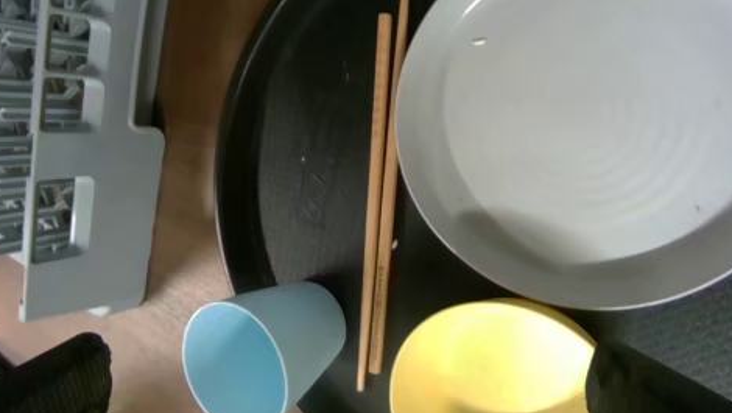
The estimated depth of the surface at column 416, row 134 from the camera is 0.288 m.
The estimated depth of the surface at column 245, row 225 from the camera is 0.367 m.
The estimated depth of the surface at column 167, row 158 from the camera is 0.405 m.
The estimated depth of the surface at column 704, row 401 from the camera is 0.072 m.
